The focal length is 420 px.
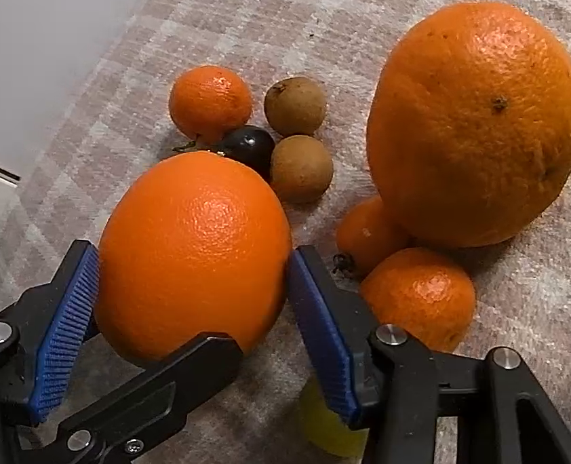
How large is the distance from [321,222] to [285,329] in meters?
0.043

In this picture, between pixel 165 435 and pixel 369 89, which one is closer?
pixel 165 435

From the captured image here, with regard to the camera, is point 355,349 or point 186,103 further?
point 186,103

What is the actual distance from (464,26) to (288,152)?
8.2 centimetres

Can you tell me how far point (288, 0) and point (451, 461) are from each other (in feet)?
0.726

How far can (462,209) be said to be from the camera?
0.331 feet

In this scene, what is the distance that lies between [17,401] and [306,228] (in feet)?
0.402

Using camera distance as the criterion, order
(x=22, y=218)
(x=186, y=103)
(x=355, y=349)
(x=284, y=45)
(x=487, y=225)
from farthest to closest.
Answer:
(x=22, y=218) → (x=284, y=45) → (x=186, y=103) → (x=487, y=225) → (x=355, y=349)

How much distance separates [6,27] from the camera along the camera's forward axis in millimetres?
205

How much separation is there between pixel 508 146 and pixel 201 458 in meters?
0.152

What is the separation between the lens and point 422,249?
0.122m

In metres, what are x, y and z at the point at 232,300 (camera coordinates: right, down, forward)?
(-0.014, 0.019, 0.114)

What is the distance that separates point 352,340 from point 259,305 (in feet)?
0.130

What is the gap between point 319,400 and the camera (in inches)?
4.86

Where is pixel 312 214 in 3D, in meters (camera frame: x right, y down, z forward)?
(0.011, -0.007, 0.165)

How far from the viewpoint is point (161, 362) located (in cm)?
10.3

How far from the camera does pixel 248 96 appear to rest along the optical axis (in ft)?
0.580

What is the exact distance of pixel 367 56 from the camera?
0.173m

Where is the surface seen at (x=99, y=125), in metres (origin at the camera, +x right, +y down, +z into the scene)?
(-0.112, -0.063, 0.229)

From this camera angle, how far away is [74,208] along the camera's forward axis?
8.57 inches

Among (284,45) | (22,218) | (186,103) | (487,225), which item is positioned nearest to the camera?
(487,225)

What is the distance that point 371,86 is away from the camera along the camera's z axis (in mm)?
170
